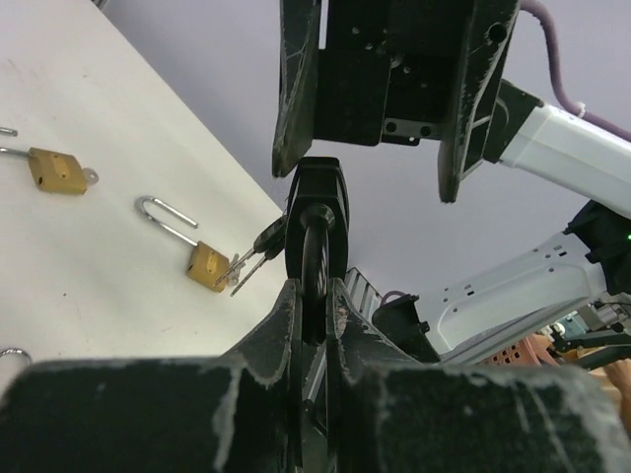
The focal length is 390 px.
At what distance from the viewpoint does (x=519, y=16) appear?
1.962ft

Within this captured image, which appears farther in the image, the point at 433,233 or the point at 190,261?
the point at 433,233

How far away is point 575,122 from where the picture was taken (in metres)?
0.302

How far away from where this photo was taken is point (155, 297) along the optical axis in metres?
0.381

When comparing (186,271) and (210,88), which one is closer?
(186,271)

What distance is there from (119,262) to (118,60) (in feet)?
1.321

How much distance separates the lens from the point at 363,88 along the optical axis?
210mm

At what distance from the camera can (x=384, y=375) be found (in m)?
0.039

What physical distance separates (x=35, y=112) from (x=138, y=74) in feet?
0.829

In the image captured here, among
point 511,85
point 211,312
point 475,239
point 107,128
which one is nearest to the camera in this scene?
point 511,85

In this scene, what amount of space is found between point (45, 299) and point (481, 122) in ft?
1.099

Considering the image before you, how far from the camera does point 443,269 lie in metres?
0.766

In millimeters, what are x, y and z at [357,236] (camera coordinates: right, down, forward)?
(72, 0, 779)

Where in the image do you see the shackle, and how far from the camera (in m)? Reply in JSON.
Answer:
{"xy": [315, 251], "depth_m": 0.133}

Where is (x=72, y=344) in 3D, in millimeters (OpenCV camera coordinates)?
(-193, 84, 295)

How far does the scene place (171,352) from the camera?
35.6 cm

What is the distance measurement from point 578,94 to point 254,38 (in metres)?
0.557

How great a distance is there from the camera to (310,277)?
0.416 feet
